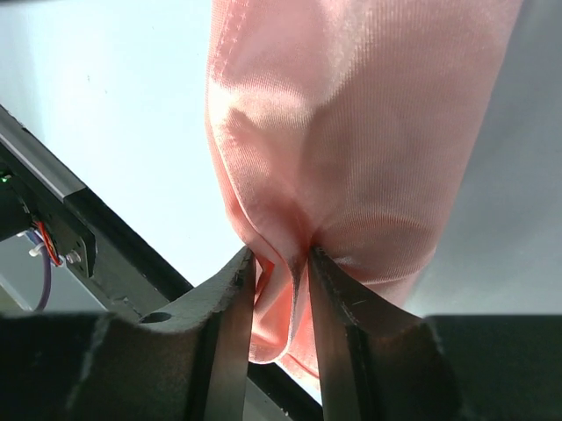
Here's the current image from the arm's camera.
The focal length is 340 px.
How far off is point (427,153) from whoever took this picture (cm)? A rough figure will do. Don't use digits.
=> Eleven centimetres
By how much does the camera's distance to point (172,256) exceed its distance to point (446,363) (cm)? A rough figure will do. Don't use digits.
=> Twenty-one centimetres
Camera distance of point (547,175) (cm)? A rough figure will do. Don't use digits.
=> Nine centimetres
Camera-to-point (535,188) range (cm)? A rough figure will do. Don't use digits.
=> Ten centimetres
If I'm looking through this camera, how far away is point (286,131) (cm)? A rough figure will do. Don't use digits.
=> Thirteen centimetres
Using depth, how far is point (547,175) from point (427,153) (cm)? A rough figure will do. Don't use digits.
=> Three centimetres
